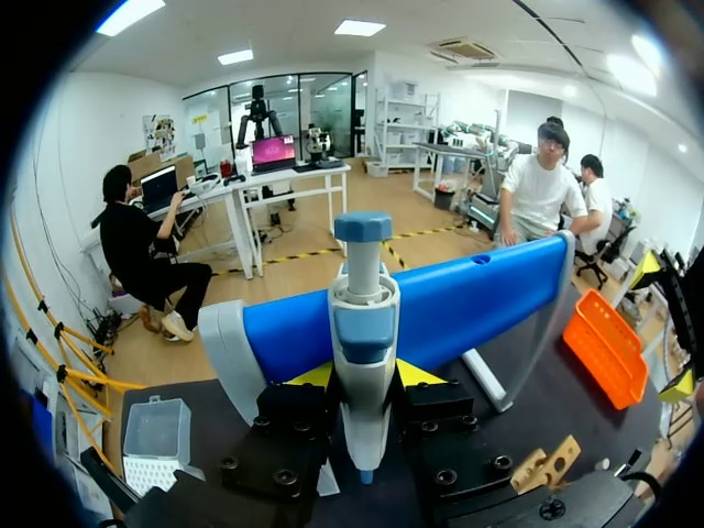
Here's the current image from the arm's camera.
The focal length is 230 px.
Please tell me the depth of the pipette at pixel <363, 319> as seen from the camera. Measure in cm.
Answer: Around 7 centimetres
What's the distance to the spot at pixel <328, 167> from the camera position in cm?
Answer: Around 146 centimetres
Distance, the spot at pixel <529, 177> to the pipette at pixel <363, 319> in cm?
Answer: Around 153 centimetres
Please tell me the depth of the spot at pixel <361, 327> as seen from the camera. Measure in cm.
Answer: Around 7 centimetres
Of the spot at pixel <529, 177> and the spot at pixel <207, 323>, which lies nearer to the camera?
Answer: The spot at pixel <207, 323>
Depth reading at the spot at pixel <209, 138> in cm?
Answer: Around 373 centimetres
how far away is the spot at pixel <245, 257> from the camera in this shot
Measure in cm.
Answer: Around 158 centimetres
